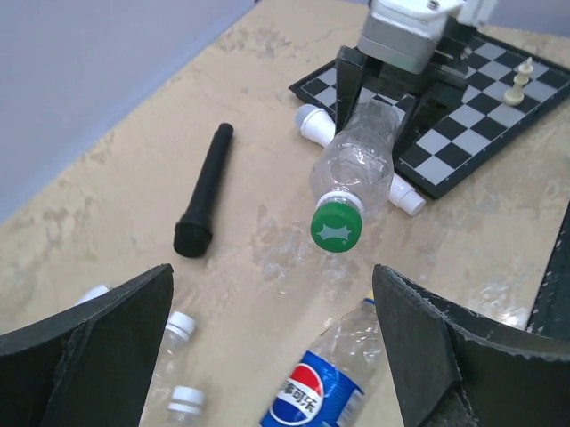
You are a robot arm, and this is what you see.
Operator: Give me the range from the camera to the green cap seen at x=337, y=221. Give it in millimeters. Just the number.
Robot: 202
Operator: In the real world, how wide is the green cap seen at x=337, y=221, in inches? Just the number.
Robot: 1.1
